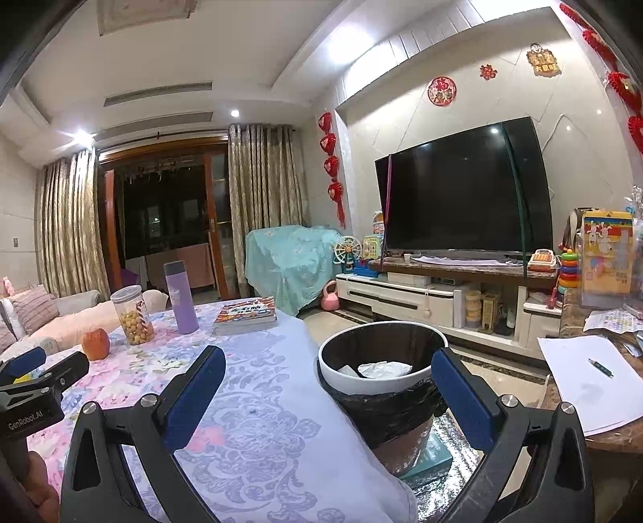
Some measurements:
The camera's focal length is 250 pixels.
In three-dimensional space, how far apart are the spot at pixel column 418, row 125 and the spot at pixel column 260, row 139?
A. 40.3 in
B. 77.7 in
B.
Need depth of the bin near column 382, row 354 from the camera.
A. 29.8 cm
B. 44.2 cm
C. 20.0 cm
B.
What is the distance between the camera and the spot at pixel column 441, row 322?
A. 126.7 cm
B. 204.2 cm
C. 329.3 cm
A.
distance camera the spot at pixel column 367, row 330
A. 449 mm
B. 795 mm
A.
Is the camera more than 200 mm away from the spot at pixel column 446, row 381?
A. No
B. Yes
A.
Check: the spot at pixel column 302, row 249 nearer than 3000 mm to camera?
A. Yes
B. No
A.
